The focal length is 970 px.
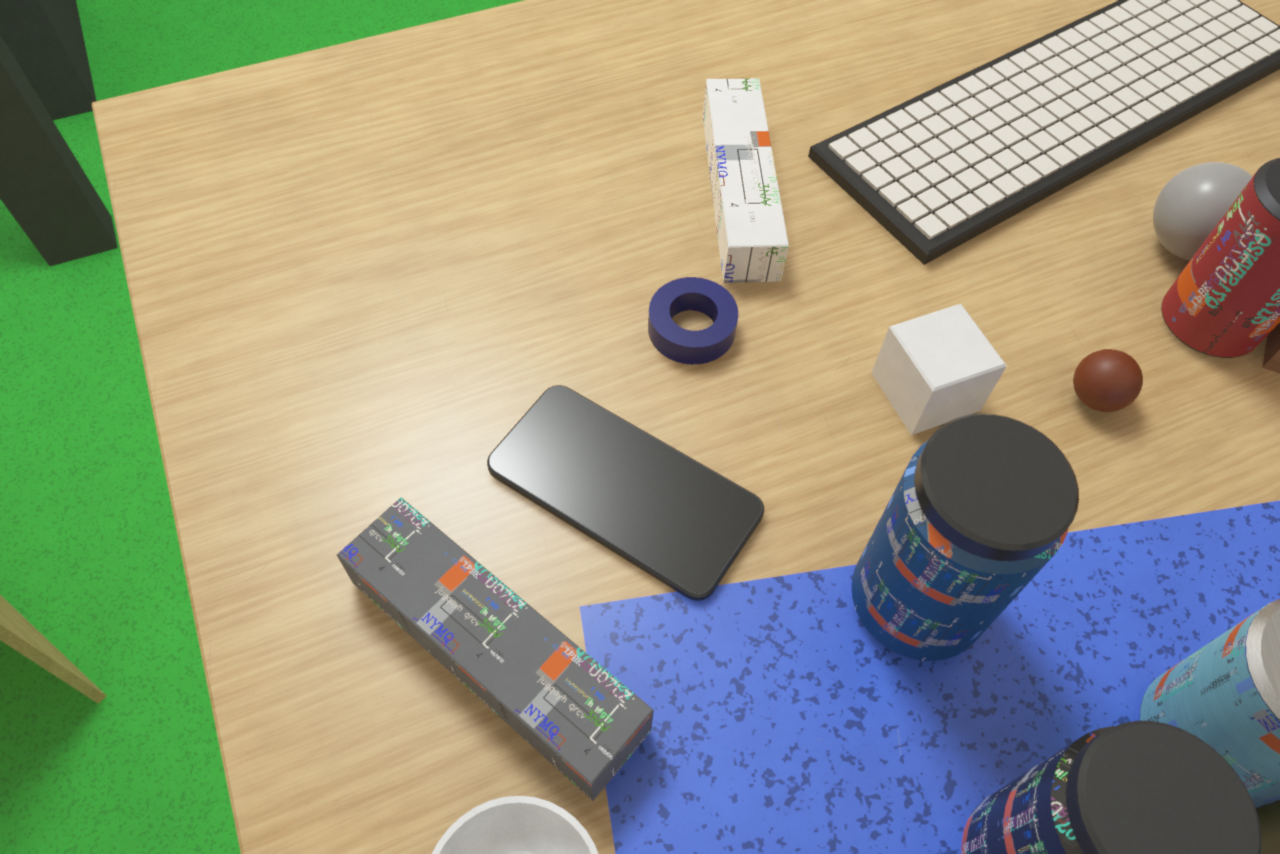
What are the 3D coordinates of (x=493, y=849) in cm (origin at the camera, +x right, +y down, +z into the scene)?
(-7.1, 20.4, 46.7)

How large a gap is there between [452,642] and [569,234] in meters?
0.323

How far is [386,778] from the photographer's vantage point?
0.490 metres

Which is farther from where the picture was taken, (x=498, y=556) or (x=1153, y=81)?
(x=1153, y=81)

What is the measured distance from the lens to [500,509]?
0.573 m

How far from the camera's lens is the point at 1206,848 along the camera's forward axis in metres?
0.349

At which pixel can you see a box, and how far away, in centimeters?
[499, 647], 48.7 centimeters

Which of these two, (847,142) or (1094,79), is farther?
(1094,79)

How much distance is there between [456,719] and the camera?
50.7 centimetres

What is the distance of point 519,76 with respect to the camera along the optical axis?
78.3 centimetres

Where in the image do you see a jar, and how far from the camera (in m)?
(963, 535), 0.415 m

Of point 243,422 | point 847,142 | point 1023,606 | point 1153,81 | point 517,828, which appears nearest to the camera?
point 517,828

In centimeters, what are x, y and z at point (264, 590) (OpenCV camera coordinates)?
(-21.1, 9.2, 54.2)

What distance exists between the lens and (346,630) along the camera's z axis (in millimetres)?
531

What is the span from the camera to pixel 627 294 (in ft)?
2.177

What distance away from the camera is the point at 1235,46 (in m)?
0.798

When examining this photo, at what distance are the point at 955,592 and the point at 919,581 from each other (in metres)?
0.017

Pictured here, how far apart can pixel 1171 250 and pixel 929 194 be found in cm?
17.1

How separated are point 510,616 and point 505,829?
4.00 inches
